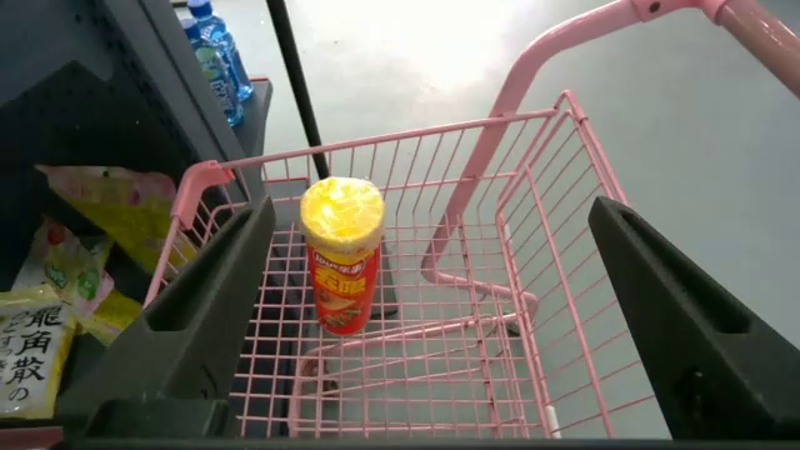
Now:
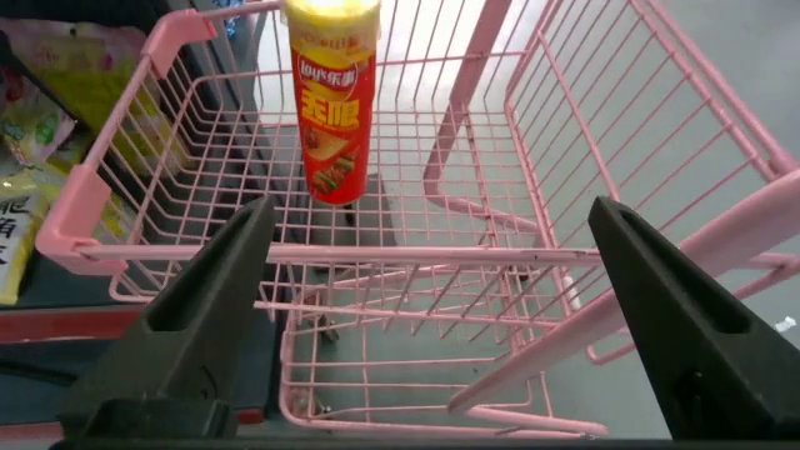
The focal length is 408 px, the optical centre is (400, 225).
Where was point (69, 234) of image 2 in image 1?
hidden
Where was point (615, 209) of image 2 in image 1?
on the gripper
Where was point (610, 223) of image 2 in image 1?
on the gripper
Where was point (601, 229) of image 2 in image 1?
on the gripper
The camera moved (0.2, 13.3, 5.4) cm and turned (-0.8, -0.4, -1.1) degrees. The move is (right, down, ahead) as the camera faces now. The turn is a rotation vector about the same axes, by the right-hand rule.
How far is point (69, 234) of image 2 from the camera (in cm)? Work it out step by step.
Same point in image 1: hidden, so can't triangulate
Depth ≈ 26.9 cm
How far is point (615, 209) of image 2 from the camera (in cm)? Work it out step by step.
Same point in image 1: it moves with the camera, so can't triangulate
Depth ≈ 11.1 cm
